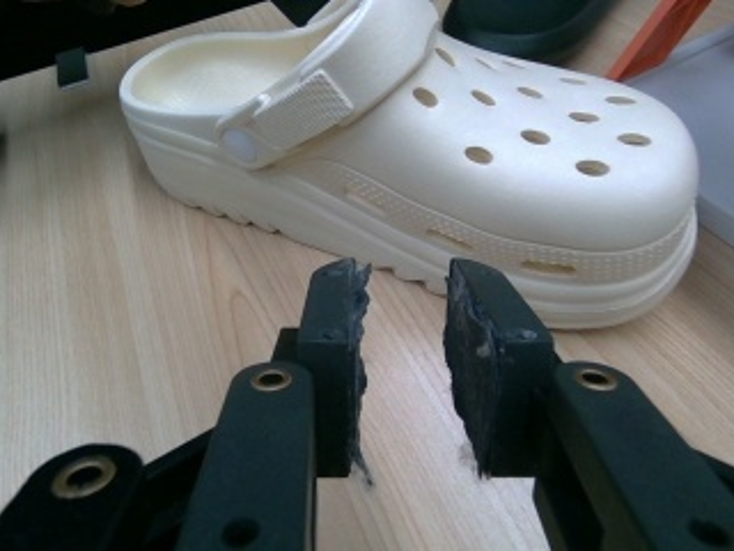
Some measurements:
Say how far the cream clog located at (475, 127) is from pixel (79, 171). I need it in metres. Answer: about 0.233 metres
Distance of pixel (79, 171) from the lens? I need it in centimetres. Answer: about 28.4 centimetres
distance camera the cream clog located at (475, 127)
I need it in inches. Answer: about 6.6 inches
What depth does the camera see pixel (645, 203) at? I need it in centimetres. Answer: about 15.6 centimetres
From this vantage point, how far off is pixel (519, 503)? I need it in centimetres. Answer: about 16.1 centimetres
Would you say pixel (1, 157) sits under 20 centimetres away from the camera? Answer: no
